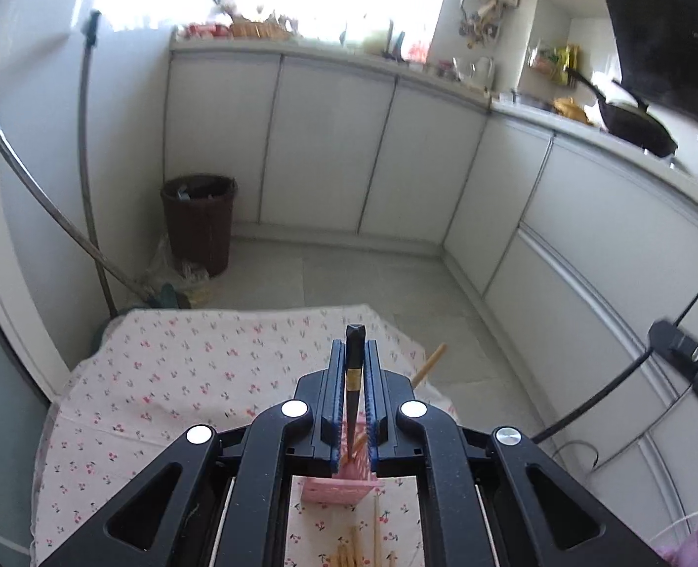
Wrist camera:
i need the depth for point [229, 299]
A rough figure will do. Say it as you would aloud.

Nine hundred twenty-four millimetres

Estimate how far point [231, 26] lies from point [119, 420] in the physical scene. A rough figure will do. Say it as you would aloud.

One thousand two hundred thirty-eight millimetres

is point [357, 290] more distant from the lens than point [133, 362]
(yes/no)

Yes

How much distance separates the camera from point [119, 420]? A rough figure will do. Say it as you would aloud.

Two hundred ninety-six millimetres

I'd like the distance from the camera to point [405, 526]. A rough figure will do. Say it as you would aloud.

Two hundred eighty millimetres

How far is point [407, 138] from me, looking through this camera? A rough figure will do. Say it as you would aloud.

One thousand forty millimetres

